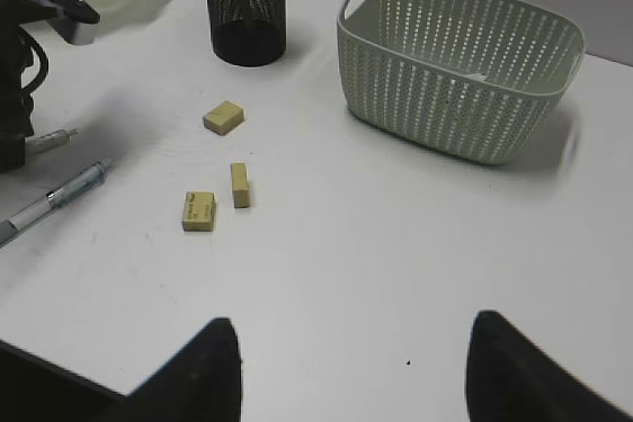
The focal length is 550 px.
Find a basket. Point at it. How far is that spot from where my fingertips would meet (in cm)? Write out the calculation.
Where the fingertips would meet: pixel (357, 356), depth: about 12.1 cm
Basket: pixel (462, 77), depth: about 43.3 cm
Forward = object depth - fingertip depth = 43.3 - 12.1 = 31.2 cm
Right of the fingertips: about 7.9 cm
Down from the fingertips: about -15.3 cm
Straight-line distance = sqrt(forward^2 + right^2 + down^2) = sqrt(31.2^2 + 7.9^2 + (-15.3)^2) = 35.6 cm
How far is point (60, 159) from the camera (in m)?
0.459
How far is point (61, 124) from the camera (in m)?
0.486
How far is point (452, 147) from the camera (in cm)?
49.7
